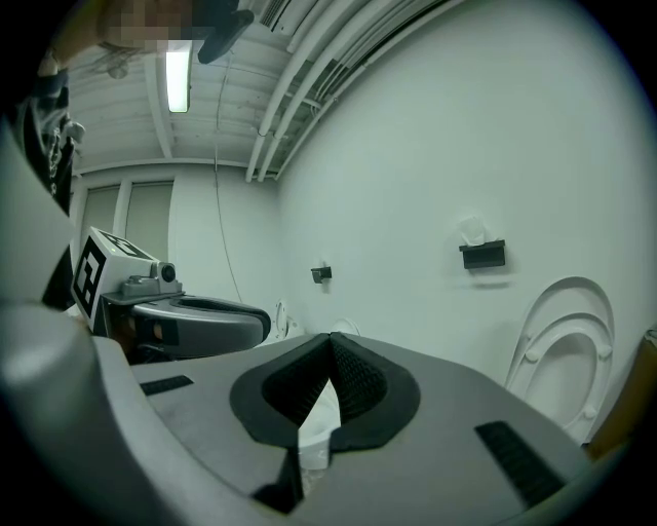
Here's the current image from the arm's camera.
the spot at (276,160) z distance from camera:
215 centimetres.
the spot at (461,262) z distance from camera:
56 centimetres.
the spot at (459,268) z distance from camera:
57 centimetres.
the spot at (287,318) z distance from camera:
150 centimetres.
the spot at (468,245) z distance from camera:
47 centimetres.
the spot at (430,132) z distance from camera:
56 centimetres.
